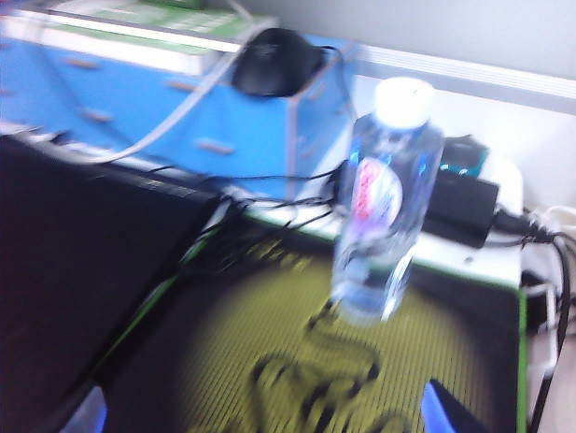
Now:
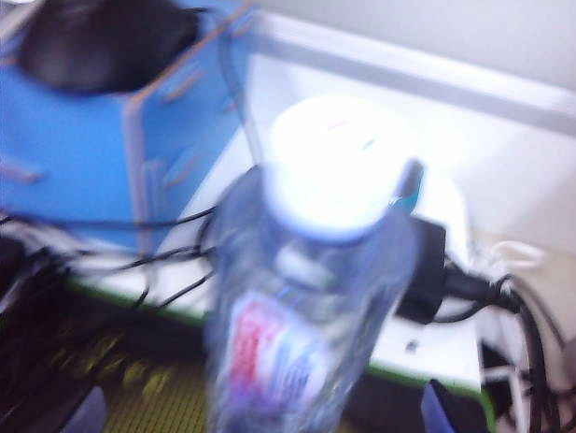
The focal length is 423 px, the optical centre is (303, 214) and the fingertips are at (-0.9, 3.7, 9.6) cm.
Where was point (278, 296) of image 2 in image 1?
[378, 158]
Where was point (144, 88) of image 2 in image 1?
[297, 93]
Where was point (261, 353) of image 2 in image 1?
[370, 190]
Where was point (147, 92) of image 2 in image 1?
[299, 94]
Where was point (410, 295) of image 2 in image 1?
[466, 223]
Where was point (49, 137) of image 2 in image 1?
[241, 126]
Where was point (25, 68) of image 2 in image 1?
[235, 86]
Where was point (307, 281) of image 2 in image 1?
[391, 150]
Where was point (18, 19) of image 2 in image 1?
[229, 59]
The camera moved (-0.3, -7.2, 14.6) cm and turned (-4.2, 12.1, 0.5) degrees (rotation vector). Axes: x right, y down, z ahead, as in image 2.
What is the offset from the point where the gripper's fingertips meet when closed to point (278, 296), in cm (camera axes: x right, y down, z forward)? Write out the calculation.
Same point in image 1: (378, 158)
Lens distortion: small
With the camera's turn undone = (378, 158) rotated by (4.2, -12.1, -0.5) degrees = (288, 127)
Shift in y = 127 - 296 = -169 px
Pixels from centre = 127 - 214 = -87 px
Depth = (focal length × move down - pixels from centre × move ahead) / shift = (423 × (-7.2) - (-87) × 14.6) / (-169) = (-3045.6 - (-1270.2)) / (-169) = -1775.4 / (-169) = 10.5 cm
Right of the camera = (x - centre x) × depth / focal length = (278 - 303) × 10.5 / 423 = -0.6 cm
Down from the camera = (y - centre y) × depth / focal length = (296 - 214) × 10.5 / 423 = 2.0 cm
Offset = (right, down, depth) - fingertips = (-0.6, 2.0, 10.5) - (-0.9, 3.7, 9.6) = (0.3, -1.7, 0.9) cm
Between the fingers? no
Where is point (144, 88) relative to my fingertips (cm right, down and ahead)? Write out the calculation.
Same point in image 1: (297, 93)
Lens distortion: small
With the camera's turn undone = (297, 93) rotated by (4.2, -12.1, -0.5) degrees = (203, 55)
Shift in x = 203 - 144 = 59 px
Pixels from centre = 203 - 303 = -100 px
Depth = (focal length × move right - pixels from centre × move ahead) / shift = (423 × (-0.3) - (-100) × 14.6) / 59 = (-126.9 - (-1460)) / 59 = 1333.1 / 59 = 22.6 cm
Right of the camera = (x - centre x) × depth / focal length = (144 - 303) × 22.6 / 423 = -8.5 cm
Down from the camera = (y - centre y) × depth / focal length = (88 - 214) × 22.6 / 423 = -6.7 cm
Offset = (right, down, depth) - fingertips = (-8.5, -6.7, 22.6) - (-0.9, 3.7, 9.6) = (-7.6, -10.4, 13.0) cm
Between the fingers? no
